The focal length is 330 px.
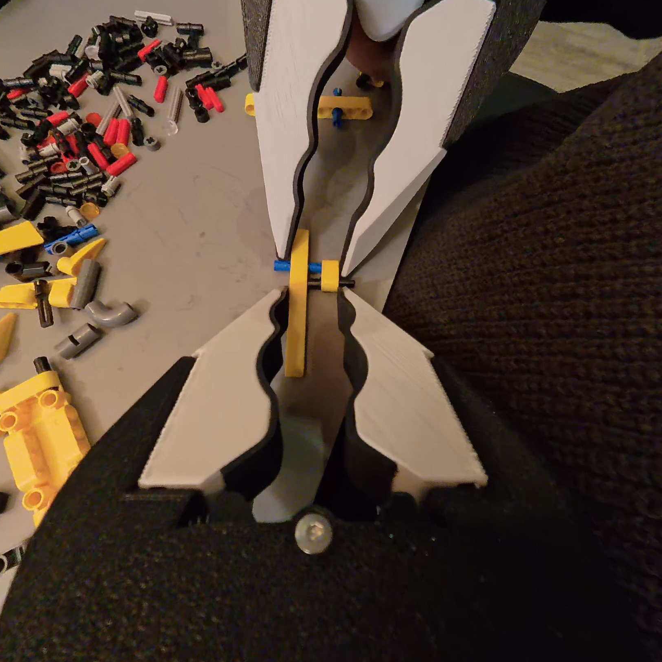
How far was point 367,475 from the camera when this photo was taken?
7.4 cm

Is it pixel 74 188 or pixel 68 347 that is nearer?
pixel 68 347

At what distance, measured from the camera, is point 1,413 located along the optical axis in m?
0.126

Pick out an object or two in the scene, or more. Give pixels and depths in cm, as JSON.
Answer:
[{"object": "small yellow connector", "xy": [330, 275], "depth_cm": 15.2}, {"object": "yellow block", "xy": [39, 441], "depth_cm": 12.9}, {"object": "thin yellow beam", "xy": [295, 322], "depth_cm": 14.7}, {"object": "blue pin", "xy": [281, 266], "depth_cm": 15.4}, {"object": "grey table", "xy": [187, 228], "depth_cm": 16.2}, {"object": "dark knit garment", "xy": [560, 313], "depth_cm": 9.1}]

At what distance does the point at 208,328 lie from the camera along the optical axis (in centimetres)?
14.9

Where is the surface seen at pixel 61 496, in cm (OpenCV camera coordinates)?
(-4.9, 3.0, 5.9)

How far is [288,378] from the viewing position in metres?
0.145

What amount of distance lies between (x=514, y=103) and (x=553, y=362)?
0.976ft

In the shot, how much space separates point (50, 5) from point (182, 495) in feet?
1.036

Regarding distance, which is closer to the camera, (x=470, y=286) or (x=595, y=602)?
(x=595, y=602)

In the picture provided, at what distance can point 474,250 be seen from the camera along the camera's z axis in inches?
5.12

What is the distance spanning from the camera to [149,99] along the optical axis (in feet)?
0.599

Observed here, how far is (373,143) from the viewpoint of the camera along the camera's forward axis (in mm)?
183

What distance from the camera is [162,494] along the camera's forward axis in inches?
2.39

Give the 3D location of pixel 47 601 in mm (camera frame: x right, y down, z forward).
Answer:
(-41, 39, 47)

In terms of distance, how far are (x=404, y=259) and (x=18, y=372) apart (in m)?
0.183

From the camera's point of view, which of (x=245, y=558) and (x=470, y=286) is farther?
(x=470, y=286)

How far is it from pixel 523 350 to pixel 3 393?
0.190 metres
